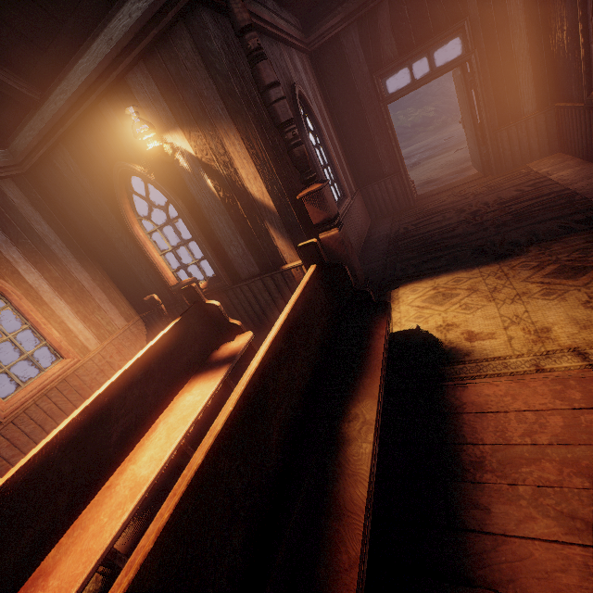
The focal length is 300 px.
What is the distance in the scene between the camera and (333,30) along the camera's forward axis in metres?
5.78

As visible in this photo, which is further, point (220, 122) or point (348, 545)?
point (220, 122)

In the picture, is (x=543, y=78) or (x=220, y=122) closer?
(x=220, y=122)

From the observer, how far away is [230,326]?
3797 millimetres

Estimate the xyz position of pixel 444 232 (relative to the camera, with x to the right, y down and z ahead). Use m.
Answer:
(2.41, -1.05, 4.83)

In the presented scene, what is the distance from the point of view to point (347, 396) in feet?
6.73

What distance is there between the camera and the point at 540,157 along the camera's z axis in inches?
229

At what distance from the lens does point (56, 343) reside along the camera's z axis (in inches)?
181

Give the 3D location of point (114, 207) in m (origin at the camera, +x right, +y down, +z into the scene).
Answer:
(-2.87, -1.41, 4.67)

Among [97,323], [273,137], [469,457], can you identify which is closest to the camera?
[469,457]

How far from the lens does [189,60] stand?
3.25 meters

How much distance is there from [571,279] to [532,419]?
1.61m

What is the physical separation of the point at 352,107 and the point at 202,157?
13.8 ft

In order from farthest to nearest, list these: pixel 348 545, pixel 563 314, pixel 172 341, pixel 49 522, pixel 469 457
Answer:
pixel 172 341 → pixel 563 314 → pixel 49 522 → pixel 469 457 → pixel 348 545

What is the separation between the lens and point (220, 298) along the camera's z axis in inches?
195

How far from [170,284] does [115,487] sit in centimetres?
332

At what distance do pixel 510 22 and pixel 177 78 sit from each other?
225 inches

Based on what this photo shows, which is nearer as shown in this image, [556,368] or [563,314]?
[556,368]

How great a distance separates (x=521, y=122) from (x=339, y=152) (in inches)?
136

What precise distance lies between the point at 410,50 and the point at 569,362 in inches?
246

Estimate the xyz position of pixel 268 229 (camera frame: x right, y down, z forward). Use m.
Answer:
(-0.38, -0.91, 4.03)

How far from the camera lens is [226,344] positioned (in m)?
3.70

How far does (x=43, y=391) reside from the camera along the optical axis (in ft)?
14.1
